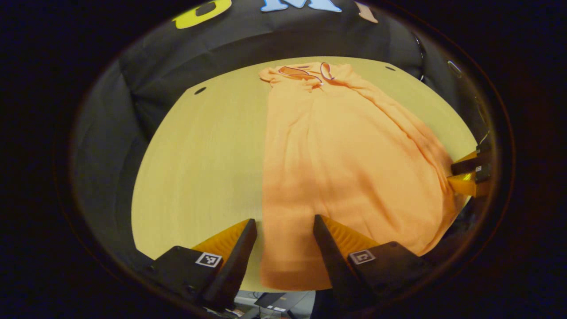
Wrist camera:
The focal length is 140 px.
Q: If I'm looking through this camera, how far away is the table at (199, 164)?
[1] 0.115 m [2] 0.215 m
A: 2
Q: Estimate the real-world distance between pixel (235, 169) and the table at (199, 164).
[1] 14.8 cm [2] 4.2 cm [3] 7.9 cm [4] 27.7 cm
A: 3
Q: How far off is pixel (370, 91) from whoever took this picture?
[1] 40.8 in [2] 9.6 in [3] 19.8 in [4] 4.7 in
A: 2
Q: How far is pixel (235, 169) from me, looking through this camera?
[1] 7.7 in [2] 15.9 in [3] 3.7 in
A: 1
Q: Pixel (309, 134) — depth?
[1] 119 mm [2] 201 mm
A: 2
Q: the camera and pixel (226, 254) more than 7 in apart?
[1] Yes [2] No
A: 2
